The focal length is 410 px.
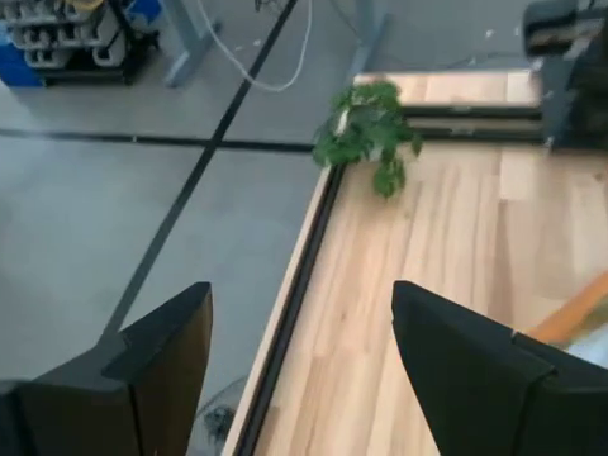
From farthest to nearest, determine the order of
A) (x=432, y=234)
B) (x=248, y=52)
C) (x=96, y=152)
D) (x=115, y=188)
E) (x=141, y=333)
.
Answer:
(x=248, y=52)
(x=96, y=152)
(x=115, y=188)
(x=432, y=234)
(x=141, y=333)

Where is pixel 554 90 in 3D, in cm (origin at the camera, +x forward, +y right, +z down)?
(70.6, 40.7, -22.5)

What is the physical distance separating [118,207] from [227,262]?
76.8 centimetres

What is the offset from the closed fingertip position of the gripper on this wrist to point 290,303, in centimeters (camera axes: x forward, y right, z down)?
(49.6, -2.1, 9.1)

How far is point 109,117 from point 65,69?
64.6cm

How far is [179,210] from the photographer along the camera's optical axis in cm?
195.4

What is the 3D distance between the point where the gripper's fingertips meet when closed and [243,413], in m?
0.474

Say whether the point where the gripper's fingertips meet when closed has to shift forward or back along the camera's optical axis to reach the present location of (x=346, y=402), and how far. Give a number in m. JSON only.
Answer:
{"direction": "forward", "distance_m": 0.410}

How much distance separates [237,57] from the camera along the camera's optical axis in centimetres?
261.8

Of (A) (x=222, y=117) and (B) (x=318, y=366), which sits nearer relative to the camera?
(B) (x=318, y=366)

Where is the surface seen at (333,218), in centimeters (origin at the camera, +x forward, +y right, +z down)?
(68.8, 4.7, -1.6)

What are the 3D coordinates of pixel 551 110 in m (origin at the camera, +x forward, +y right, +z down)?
(0.684, 0.391, -0.186)

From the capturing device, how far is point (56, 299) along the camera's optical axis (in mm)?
1789

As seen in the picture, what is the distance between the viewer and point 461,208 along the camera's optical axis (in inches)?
25.59

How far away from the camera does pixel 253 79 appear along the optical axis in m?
2.441

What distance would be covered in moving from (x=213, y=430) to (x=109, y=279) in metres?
0.867

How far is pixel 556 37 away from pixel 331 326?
16.11 inches

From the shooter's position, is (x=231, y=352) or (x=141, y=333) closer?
(x=141, y=333)

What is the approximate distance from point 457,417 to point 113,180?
2394mm

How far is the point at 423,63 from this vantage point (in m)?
2.172

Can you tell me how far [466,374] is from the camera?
0.252ft

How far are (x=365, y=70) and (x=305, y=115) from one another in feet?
1.391

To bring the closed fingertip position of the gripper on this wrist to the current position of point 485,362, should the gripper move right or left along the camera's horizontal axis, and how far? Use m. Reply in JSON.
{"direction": "right", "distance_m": 0.030}

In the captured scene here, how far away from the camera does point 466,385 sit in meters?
0.077

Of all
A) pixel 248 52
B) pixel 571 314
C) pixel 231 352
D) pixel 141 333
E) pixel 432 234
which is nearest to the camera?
pixel 141 333

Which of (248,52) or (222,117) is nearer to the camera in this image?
(222,117)

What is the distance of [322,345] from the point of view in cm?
56.9
